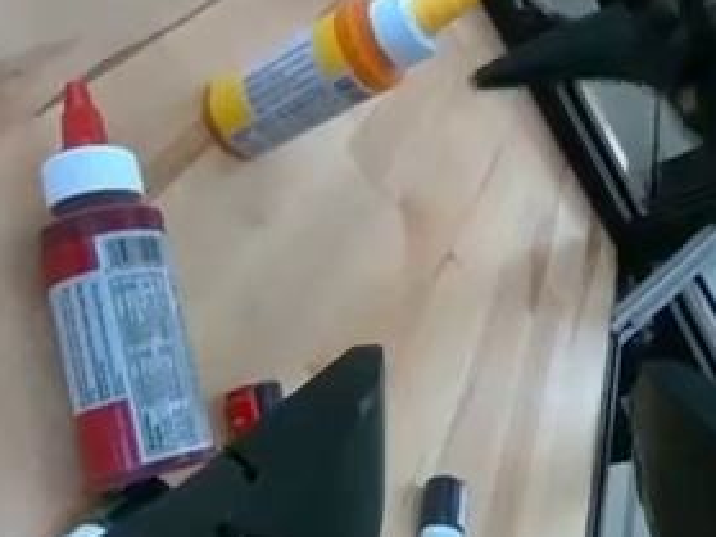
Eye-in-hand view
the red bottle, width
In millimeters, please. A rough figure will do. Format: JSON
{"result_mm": 34}
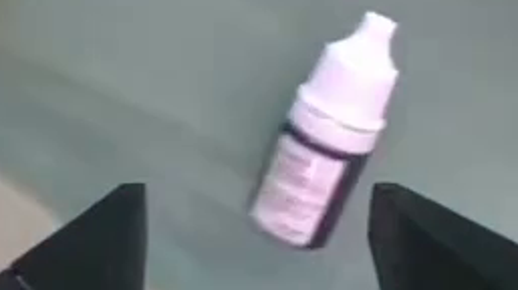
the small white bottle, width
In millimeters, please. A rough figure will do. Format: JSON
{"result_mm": 20}
